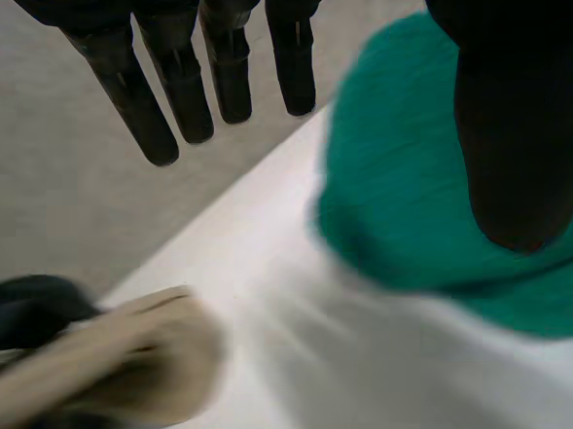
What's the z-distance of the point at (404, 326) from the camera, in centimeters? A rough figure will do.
20 cm.
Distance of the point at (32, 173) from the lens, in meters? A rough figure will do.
0.54 m.
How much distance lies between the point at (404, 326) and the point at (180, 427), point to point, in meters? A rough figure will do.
0.16 m.
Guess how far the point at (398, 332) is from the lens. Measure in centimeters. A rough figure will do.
20 cm.
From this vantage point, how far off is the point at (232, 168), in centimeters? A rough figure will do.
66 cm.
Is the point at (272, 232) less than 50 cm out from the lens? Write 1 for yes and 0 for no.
1
